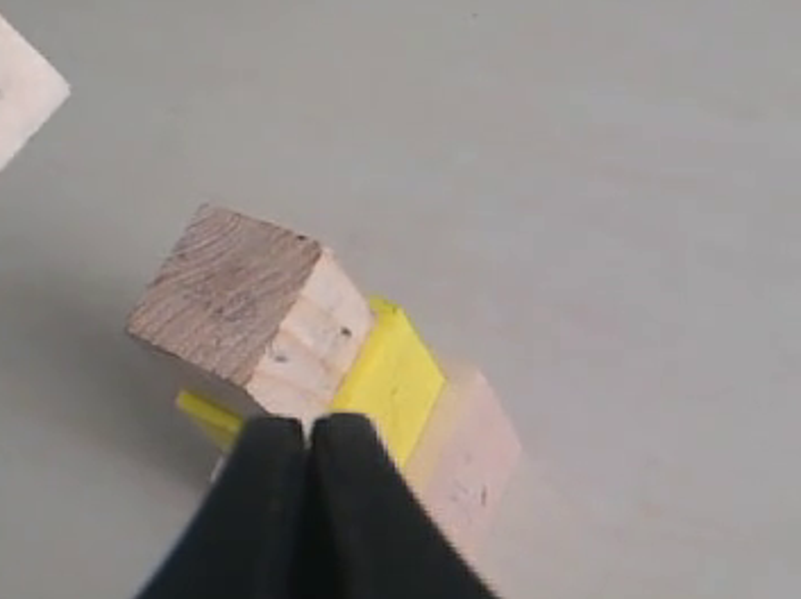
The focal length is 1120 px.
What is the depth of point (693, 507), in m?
0.437
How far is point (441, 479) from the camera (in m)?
0.401
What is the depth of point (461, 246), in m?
0.542
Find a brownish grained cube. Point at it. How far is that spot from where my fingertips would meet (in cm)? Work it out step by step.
Where the fingertips would meet: at (306, 502), depth ≈ 12.0 cm
Brownish grained cube: at (255, 309), depth ≈ 32.9 cm
Forward = object depth - fingertip depth = 32.9 - 12.0 = 20.9 cm
Right of the fingertips ≈ -1.2 cm
Down from the fingertips ≈ 0.2 cm
Straight-line distance = √(forward² + right² + down²) = √(20.9² + (-1.2)² + 0.2²) = 20.9 cm
